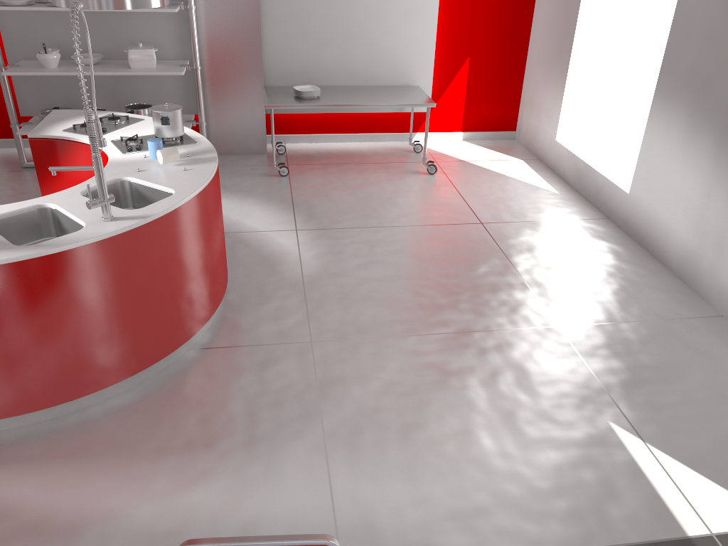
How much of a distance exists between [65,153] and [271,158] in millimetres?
2570

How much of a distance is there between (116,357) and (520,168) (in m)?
4.53

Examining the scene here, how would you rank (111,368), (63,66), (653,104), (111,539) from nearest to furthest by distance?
(111,539), (111,368), (653,104), (63,66)

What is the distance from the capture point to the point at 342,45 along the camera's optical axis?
611 cm

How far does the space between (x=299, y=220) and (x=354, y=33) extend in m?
2.19

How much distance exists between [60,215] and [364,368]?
1.70 m

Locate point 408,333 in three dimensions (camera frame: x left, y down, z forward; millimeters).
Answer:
(-262, 355, 3722)

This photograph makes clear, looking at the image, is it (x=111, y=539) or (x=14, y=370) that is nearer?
(x=111, y=539)

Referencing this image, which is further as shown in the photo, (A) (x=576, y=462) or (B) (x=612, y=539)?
(A) (x=576, y=462)

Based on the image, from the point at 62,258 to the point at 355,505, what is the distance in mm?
1612

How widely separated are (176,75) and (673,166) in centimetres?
442

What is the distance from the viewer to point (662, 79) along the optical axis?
4.49 meters

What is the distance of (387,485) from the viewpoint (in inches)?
107

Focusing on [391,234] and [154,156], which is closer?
[154,156]

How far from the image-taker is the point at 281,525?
2.51 meters

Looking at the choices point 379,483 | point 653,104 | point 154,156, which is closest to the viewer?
point 379,483

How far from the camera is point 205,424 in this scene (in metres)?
3.00

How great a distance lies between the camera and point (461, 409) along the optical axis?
3.15 m

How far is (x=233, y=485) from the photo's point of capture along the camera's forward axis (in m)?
2.69

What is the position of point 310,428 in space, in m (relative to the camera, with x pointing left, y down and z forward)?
(0.26, 0.74, 3.00)

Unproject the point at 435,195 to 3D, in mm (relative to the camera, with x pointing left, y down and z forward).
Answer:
(-637, -694, 5625)

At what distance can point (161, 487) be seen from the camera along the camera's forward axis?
2665 mm

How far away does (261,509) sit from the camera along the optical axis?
2582 mm
